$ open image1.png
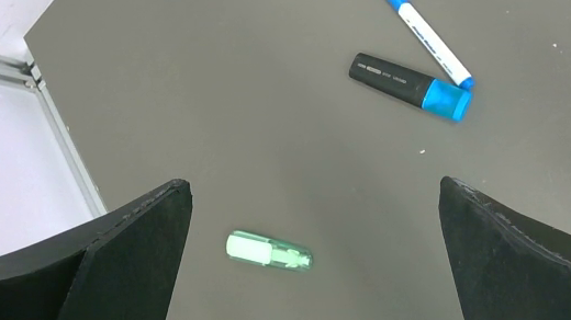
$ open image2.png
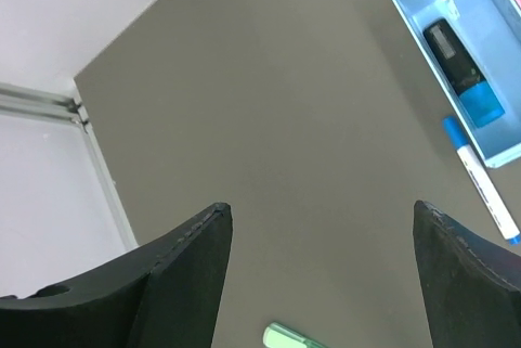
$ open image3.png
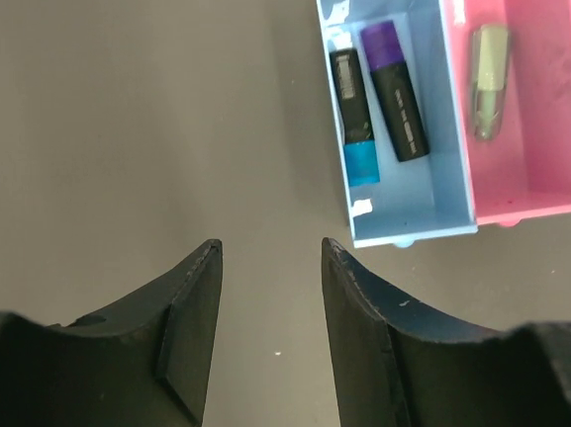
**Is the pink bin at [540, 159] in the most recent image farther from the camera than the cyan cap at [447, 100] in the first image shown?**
No.

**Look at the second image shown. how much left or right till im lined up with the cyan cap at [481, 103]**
Right 14 centimetres.

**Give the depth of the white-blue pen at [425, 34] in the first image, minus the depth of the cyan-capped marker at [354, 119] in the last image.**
7 centimetres.

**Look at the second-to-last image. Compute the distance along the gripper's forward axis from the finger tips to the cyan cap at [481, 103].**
19 centimetres.

